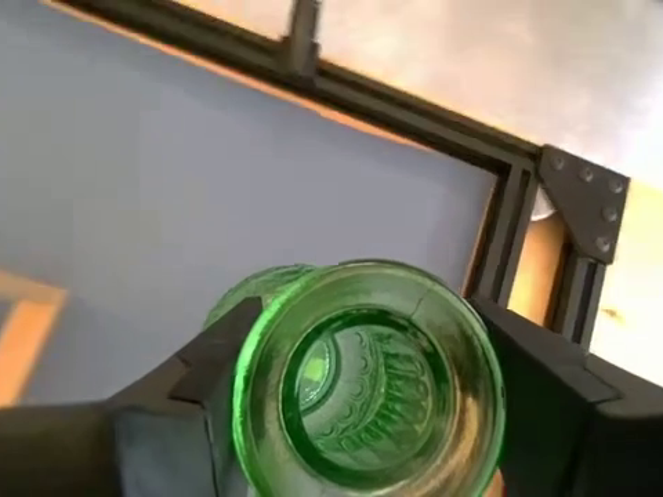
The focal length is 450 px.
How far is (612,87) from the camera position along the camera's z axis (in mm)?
332

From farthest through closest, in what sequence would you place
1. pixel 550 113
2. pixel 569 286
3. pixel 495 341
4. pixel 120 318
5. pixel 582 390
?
1. pixel 550 113
2. pixel 569 286
3. pixel 120 318
4. pixel 495 341
5. pixel 582 390

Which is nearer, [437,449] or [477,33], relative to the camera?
[437,449]

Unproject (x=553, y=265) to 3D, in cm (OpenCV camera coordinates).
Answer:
(14.3, 1.1, 29.5)

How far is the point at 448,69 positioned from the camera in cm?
31.3

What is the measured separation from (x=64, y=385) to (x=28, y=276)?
0.064 m

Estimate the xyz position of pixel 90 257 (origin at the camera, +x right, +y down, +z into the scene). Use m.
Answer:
(-0.138, 0.005, 0.252)

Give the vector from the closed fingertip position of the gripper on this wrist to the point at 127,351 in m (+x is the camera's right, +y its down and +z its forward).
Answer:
(-0.120, 0.039, 0.137)

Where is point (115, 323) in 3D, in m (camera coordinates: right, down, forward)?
(-0.122, 0.042, 0.248)

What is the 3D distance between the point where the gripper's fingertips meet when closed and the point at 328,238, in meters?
0.168

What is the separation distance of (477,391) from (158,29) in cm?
28.4

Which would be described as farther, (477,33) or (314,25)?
(477,33)

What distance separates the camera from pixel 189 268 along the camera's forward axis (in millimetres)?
260

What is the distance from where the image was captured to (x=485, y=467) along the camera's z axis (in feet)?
0.260

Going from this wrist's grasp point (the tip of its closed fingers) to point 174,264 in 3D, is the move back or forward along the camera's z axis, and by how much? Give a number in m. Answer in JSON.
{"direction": "forward", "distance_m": 0.149}

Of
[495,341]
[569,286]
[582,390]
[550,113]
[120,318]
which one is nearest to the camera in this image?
[582,390]

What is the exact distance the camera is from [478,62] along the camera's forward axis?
12.53 inches

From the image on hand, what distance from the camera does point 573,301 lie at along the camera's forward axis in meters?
0.280

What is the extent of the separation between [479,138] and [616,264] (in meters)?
0.125

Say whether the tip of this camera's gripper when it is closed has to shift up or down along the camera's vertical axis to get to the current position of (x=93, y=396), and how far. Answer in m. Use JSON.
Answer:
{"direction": "down", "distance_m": 0.063}

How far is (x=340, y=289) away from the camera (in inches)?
3.37

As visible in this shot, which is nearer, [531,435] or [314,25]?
[531,435]

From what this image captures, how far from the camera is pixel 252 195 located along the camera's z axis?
0.273 metres

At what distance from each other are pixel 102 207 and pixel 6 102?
0.088 metres

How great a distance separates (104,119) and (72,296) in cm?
10.8

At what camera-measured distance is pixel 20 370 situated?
23.3 centimetres

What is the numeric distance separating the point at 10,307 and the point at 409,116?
26.0 cm
